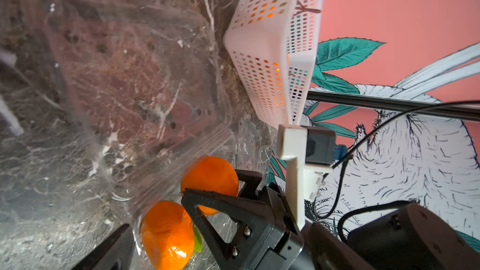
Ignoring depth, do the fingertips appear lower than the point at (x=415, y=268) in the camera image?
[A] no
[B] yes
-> [A]
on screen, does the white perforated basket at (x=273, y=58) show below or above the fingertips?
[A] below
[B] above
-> [B]
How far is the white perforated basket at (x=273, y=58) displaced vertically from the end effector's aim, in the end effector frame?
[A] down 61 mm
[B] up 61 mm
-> [B]
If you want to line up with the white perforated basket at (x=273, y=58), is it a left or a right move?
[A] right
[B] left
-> [A]
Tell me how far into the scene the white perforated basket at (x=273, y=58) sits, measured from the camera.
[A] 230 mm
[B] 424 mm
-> [A]
